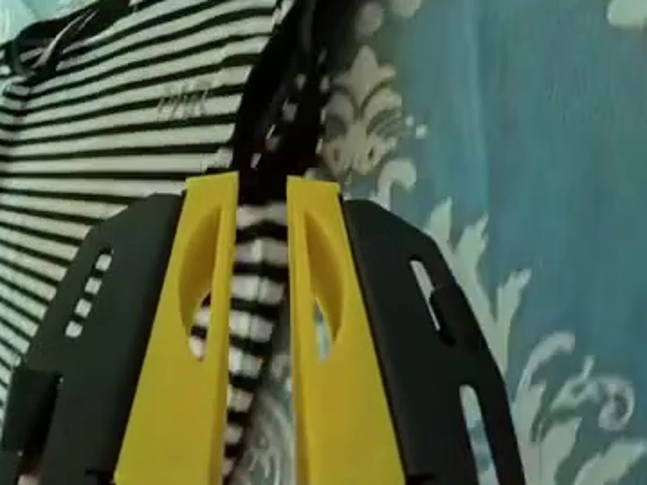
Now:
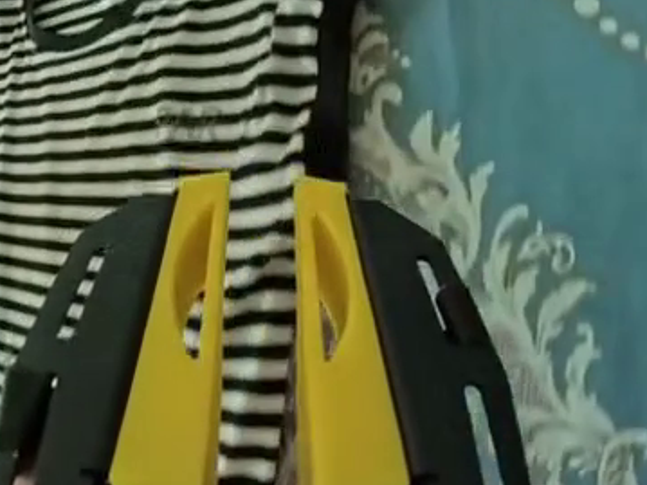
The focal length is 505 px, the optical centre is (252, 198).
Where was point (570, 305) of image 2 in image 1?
[615, 480]
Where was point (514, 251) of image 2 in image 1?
[548, 400]
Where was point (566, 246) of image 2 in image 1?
[620, 398]
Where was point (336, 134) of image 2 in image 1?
hidden
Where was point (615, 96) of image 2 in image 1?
out of view
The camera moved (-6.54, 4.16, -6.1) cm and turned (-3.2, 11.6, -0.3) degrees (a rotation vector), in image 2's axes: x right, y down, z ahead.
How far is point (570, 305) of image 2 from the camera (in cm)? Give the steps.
In image 1: (615, 480)
Lens distortion: too large to triangulate
Depth by eye: about 23.8 cm
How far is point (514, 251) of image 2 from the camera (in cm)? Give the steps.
In image 1: (548, 400)
Lens distortion: too large to triangulate
Depth by eye: about 26.0 cm
